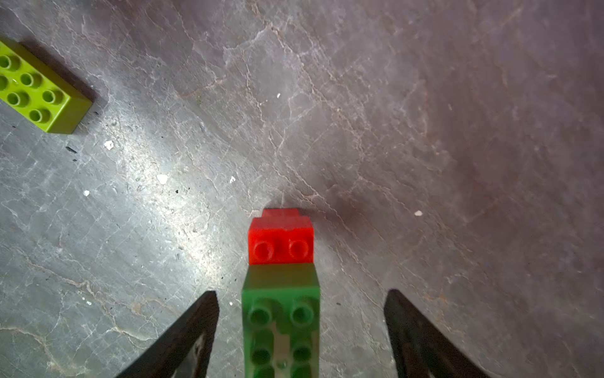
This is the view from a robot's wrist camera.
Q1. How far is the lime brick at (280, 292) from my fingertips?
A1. The lime brick at (280, 292) is 18 millimeters away.

